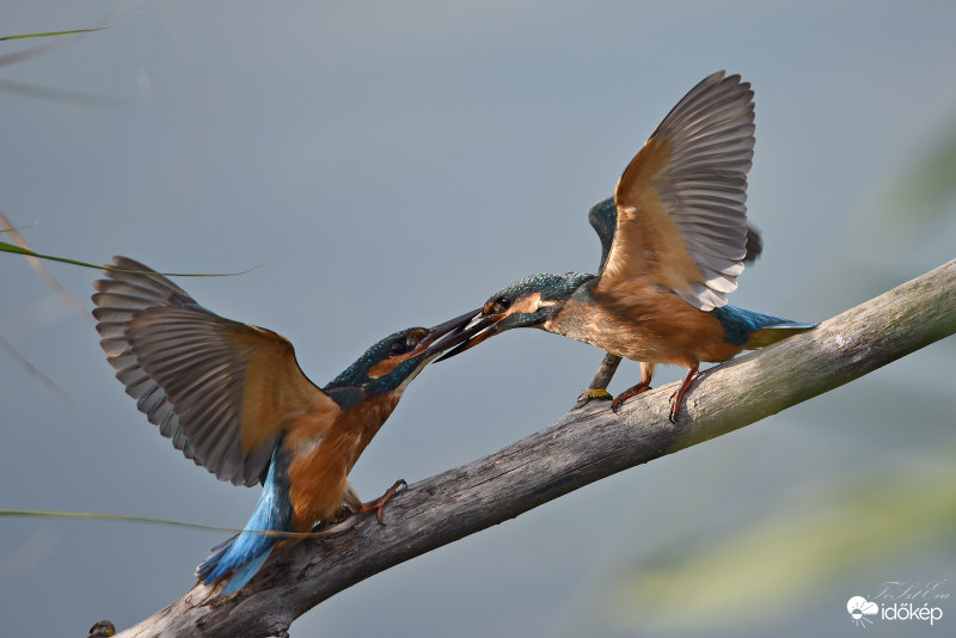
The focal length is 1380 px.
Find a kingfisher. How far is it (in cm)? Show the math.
Pixel: (255, 404)
Edge pixels: (93, 311), (394, 490)
Size in pixels = sqrt((394 - 93)**2 + (490 - 311)**2) = 350 px
True size ~ 14.6 cm
Distance from the camera = focal length * true size / size in pixels = 1380 * 14.6 / 350 = 57.6 cm
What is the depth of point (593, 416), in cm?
60.3
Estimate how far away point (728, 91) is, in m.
0.581
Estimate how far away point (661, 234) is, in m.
0.596
